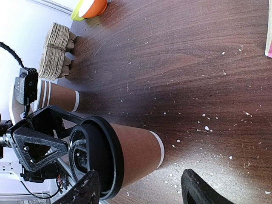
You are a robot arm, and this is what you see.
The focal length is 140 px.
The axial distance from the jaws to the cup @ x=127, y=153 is 1.4 inches.
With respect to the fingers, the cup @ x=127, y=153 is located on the left.
